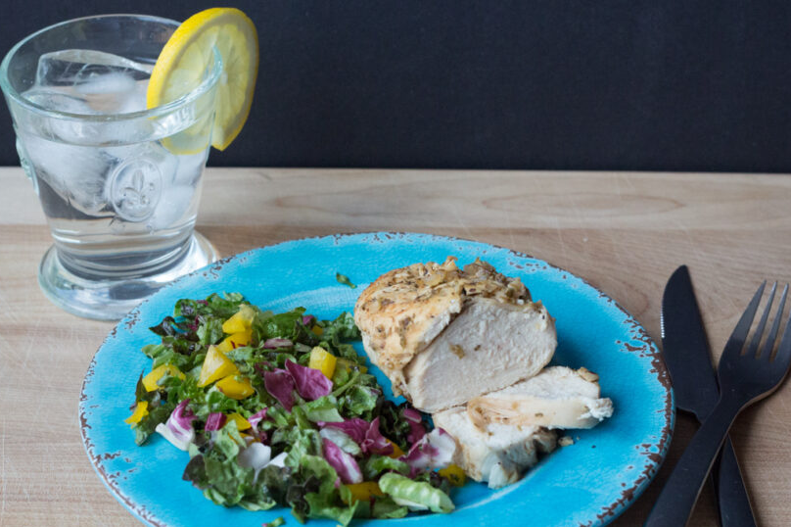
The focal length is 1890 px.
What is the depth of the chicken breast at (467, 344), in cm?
68.3
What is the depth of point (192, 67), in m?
0.736
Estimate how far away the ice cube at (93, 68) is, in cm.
76.2
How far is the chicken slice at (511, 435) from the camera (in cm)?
66.4
